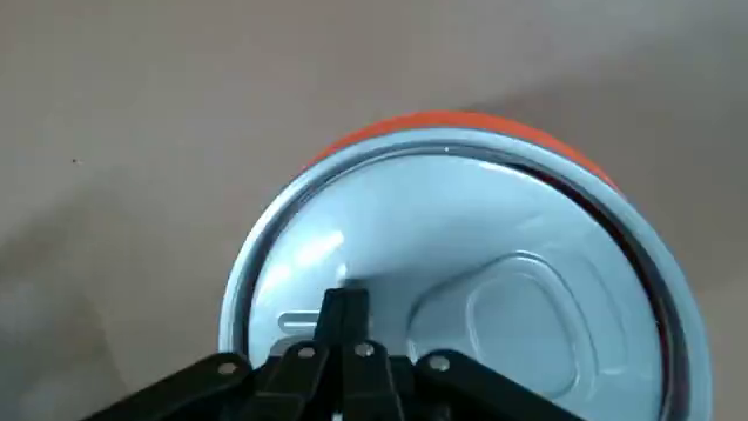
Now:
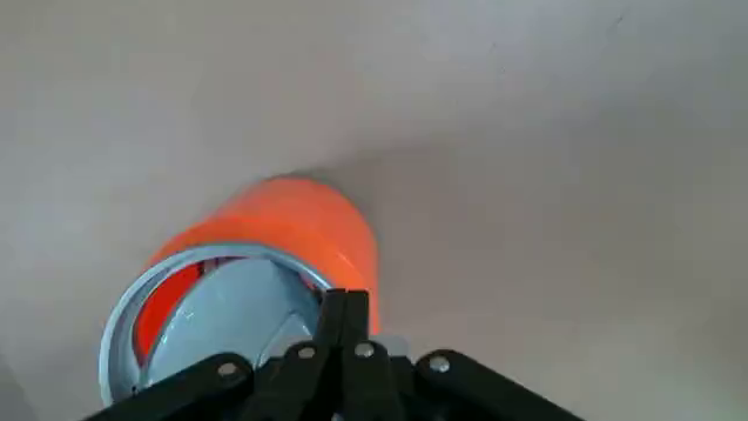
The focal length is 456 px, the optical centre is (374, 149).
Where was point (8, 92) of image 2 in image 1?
[107, 52]
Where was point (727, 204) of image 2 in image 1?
out of view
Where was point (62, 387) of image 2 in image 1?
hidden
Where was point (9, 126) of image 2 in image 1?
[109, 91]
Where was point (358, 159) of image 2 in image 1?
[531, 90]
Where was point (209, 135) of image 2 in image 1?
[332, 78]
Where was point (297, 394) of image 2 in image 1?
on the gripper
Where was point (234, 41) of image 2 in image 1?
out of view
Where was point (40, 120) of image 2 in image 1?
[139, 80]
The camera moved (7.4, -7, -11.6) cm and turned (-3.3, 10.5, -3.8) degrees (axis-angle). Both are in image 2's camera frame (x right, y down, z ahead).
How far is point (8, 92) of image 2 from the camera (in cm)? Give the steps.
Match in image 1: (107, 52)
Lens distortion: small
Without the rotation = (107, 52) rotated by (3.3, -10.5, 3.8) degrees = (-17, -15)
Disparity in y = -15 - 92 = -107 px
Pixels from centre = -15 - 149 = -164 px
Depth = (focal length * move down - pixels from centre * move ahead) / disparity = (456 * (-7) - (-164) * (-11.6)) / (-107) = (-3192 - 1902.4) / (-107) = -5094.4 / (-107) = 47.6 cm
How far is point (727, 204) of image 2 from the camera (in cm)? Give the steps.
Match in image 1: out of view, so can't triangulate
Depth by eye: about 47.7 cm
